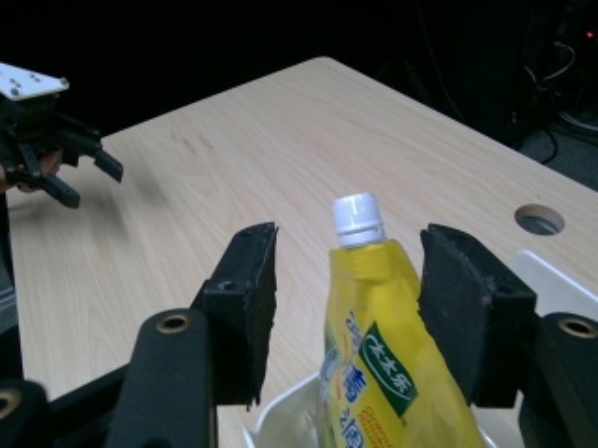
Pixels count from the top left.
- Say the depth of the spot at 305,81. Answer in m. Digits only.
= 0.721
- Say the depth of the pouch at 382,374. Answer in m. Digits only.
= 0.155
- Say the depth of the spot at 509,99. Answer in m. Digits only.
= 1.393
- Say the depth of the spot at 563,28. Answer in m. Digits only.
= 1.436
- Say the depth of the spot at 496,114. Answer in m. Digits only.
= 1.437
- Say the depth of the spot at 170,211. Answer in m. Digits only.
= 0.518
